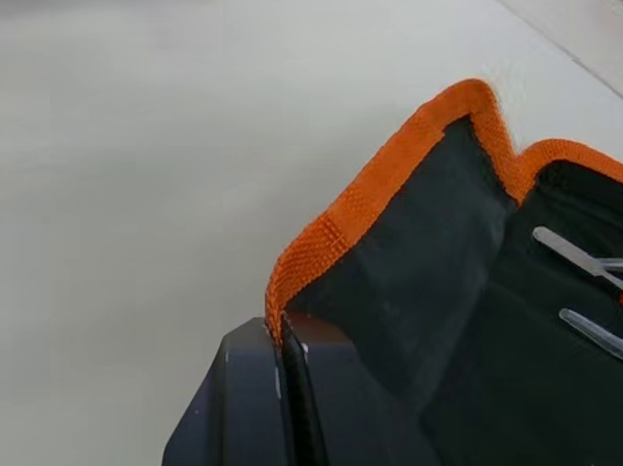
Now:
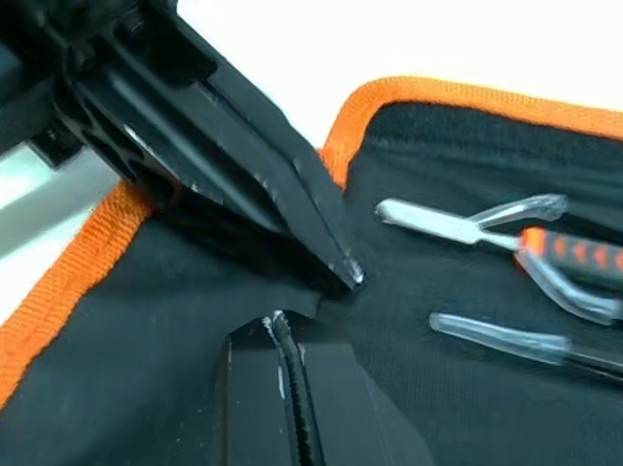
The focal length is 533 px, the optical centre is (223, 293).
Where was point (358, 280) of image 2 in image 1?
moved
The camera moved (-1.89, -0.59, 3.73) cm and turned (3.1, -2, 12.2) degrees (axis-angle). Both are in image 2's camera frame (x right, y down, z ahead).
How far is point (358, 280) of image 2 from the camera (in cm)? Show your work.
In image 1: it moved, so can't triangulate
Estimated depth ≈ 11.4 cm
